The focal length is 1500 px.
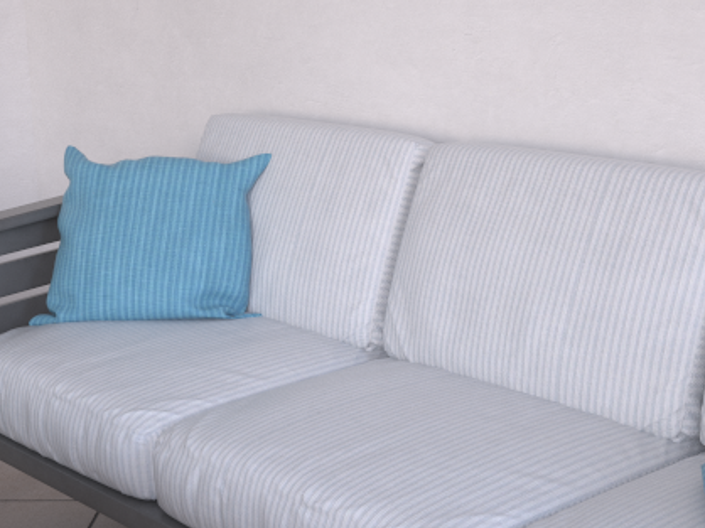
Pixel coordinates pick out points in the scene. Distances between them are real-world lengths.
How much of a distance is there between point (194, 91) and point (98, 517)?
1040mm

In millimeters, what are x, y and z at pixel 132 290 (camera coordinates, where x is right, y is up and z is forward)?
(-421, -51, 2858)

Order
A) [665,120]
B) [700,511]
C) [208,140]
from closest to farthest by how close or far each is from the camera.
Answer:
[700,511] < [665,120] < [208,140]

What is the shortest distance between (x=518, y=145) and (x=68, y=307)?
3.02ft

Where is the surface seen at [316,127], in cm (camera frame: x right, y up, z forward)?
(-7, 27, 290)

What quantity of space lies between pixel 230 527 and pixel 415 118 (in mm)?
1042

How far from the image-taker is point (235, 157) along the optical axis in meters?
3.04

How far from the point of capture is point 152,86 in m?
3.63

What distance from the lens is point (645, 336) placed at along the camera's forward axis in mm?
2247

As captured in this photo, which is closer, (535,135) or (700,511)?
(700,511)

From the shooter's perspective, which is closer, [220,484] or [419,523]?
[419,523]

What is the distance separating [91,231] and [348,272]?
530 mm

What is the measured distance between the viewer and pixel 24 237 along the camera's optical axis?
9.84 feet

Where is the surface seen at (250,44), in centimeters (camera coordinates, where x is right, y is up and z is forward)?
(-23, 49, 331)

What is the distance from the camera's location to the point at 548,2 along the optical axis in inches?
104

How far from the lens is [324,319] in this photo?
2771 mm

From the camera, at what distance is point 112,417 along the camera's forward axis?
8.09 feet

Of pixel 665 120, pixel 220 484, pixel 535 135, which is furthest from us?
pixel 535 135

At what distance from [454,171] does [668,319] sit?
53 centimetres

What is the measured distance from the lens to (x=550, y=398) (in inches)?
93.1

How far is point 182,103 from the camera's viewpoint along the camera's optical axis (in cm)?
355

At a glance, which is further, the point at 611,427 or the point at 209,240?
the point at 209,240

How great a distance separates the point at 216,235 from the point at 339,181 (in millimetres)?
274
